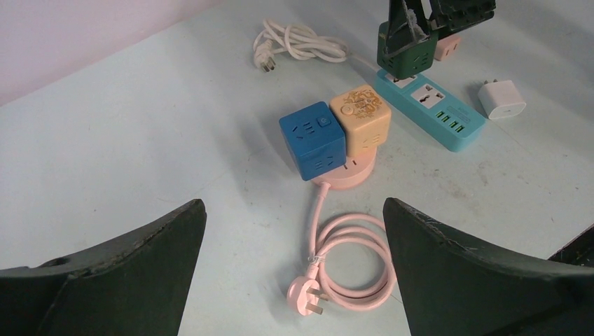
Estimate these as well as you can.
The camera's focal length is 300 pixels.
For someone facing the camera, would it be right to tell them the teal power strip is on their left compared to the blue cube @ (313,139)?
Answer:
Yes
In a pixel editor, which arrow, right or left, would you hold to drag a marker placed on the blue cube @ (313,139) over to the teal power strip?
Answer:
Right
From the camera's own point of view, is the white charger toward its right or left?
Answer:
Right
If this photo were flipped left to right, would the beige cube @ (361,115) appear to the left or right of the white charger?
Answer:
Right
